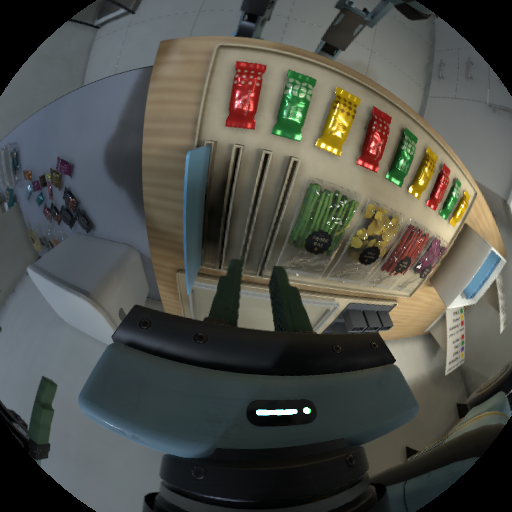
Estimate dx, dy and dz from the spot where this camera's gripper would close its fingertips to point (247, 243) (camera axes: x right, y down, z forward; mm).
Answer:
(-13, -33, 113)

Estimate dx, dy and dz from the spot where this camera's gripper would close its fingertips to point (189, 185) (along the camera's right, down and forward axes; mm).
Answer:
(-59, -77, -6)

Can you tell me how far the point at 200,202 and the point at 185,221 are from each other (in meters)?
0.049

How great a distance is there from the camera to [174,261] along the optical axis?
31.1 centimetres

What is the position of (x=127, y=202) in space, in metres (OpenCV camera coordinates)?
(-0.272, -0.113, 0.306)

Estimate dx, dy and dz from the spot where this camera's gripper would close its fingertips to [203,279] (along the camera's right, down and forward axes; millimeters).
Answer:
(-99, 30, 177)

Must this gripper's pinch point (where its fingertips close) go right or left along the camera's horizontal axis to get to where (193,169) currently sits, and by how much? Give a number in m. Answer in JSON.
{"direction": "left", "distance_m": 0.056}

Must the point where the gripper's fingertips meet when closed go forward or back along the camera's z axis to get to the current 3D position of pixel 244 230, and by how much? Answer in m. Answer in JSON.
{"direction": "forward", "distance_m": 0.110}

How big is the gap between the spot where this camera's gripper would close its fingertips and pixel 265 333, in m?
0.091

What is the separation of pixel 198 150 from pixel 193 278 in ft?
0.551

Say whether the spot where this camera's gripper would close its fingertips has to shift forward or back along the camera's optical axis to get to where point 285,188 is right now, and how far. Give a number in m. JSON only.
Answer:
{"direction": "forward", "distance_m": 0.068}

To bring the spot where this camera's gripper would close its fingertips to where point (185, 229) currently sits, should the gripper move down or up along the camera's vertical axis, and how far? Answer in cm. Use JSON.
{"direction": "up", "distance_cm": 4.0}

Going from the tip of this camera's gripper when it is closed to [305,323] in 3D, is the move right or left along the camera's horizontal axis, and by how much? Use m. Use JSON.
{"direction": "right", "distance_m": 0.026}

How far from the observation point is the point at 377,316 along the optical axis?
372mm

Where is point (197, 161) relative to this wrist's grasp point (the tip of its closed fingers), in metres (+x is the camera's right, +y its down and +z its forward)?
(-0.055, -0.103, -0.004)

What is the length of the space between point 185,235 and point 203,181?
6.8cm

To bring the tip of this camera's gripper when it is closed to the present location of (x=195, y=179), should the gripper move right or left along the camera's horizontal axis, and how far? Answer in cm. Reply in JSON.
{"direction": "left", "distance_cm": 5.9}

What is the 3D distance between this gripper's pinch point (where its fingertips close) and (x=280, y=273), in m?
0.024

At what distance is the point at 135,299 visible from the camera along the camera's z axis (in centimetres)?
37.6

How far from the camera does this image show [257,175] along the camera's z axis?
0.638 ft
